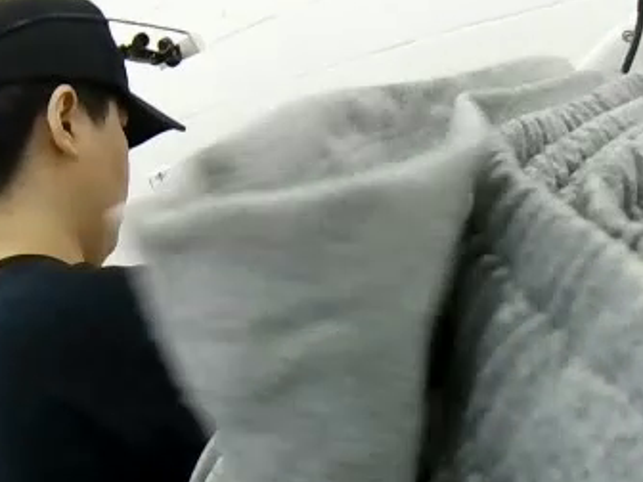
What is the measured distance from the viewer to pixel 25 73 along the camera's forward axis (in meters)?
0.521

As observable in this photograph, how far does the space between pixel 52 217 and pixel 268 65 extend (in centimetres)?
146.6

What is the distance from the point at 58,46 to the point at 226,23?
59.25 inches

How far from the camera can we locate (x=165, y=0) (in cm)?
204.8

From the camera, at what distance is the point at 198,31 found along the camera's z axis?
6.641ft

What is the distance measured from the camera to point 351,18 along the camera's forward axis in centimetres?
175.5

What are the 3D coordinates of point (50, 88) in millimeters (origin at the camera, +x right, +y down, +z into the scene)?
(-225, -129, 536)

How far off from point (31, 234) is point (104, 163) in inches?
3.39

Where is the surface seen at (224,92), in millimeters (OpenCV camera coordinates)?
(-294, -448, 2041)

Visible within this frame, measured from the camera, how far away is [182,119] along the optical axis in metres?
2.155

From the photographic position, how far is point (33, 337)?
41.5cm

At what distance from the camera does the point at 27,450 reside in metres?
0.399

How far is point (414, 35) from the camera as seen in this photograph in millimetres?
1678

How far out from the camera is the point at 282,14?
6.095ft

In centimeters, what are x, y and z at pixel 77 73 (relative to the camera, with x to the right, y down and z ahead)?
(-20.4, -14.2, 54.4)
